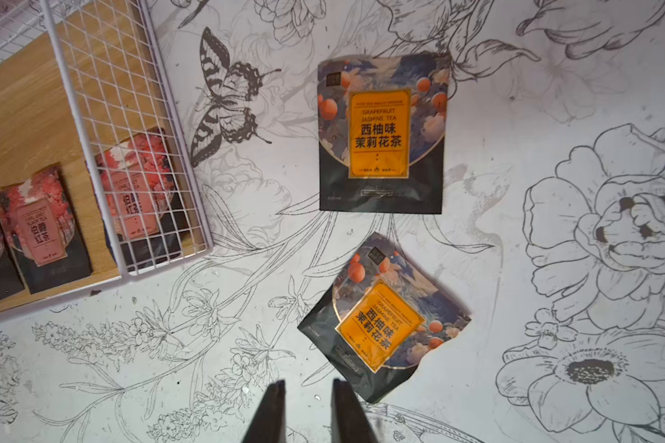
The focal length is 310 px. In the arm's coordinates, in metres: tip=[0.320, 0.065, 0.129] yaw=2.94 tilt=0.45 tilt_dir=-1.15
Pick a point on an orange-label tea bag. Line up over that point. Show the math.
Orange-label tea bag: pixel (383, 320)
Spot straight below the gripper: (357, 288)
Error right in the image ~ 0.018 m
Error up in the image ~ -0.018 m
Image right, in the arm's axes = (cos(yaw), sin(yaw)) = (cos(2.94), sin(2.94)) = (-0.980, 0.200)
Image up, in the arm's axes = (-sin(yaw), cos(yaw)) = (-0.200, -0.980)
Move = error right * image right + error up * image up = 0.018 * (-0.980, 0.200) + (-0.018) * (-0.200, -0.980) = (-0.014, 0.021) m
Goal = tip + move = (0.320, 0.065) + (-0.014, 0.021) = (0.306, 0.086) m
Distance to move = sqrt((-0.014)**2 + 0.021**2) = 0.025 m
Lined up to begin with (within 0.02 m)? 0.025 >= 0.02, so no
